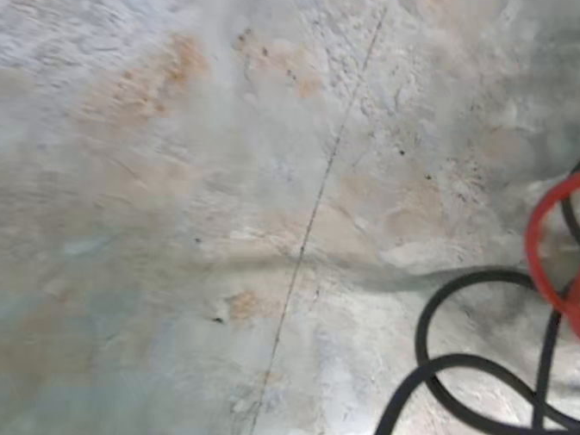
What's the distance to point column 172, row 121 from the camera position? 0.156 m
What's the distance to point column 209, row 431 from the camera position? 0.156 m
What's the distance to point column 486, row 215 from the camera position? 0.170 m
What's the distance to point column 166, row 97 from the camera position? 0.156 m
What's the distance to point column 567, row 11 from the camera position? 0.177 m
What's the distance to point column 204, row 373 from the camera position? 0.156 m
